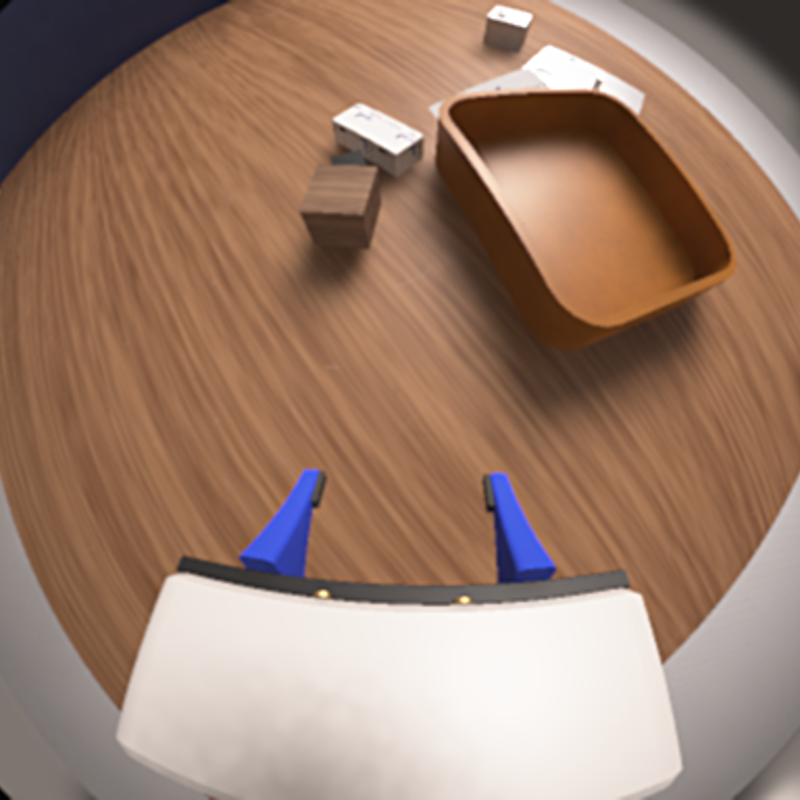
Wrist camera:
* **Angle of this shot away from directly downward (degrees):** 8
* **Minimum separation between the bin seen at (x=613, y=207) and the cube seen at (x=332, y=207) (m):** 0.058
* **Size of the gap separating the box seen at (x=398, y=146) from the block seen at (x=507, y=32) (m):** 0.254
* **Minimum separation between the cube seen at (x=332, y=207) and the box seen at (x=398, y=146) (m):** 0.033
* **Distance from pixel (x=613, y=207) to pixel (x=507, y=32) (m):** 0.302
